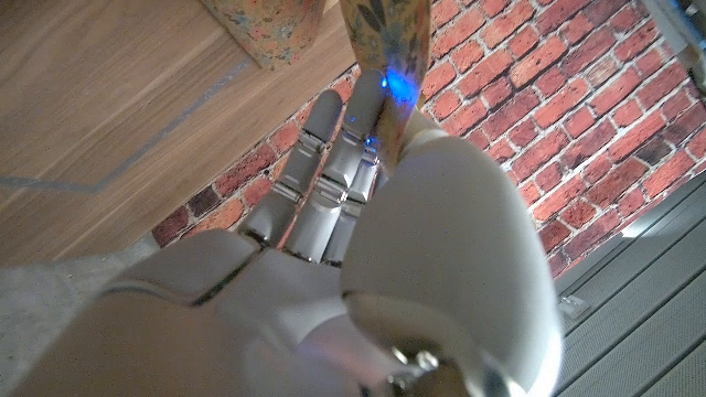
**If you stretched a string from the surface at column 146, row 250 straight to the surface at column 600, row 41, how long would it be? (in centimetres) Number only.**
147.8

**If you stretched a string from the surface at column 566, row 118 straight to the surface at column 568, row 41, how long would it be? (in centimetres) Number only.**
21.4

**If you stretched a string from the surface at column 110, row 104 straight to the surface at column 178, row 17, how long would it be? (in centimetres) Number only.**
15.0

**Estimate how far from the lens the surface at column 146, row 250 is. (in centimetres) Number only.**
73.4

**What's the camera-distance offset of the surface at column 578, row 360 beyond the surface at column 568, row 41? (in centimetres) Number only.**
50.2

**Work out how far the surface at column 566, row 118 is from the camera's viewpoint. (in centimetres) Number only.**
72.8

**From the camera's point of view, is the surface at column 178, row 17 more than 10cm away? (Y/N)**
Y.

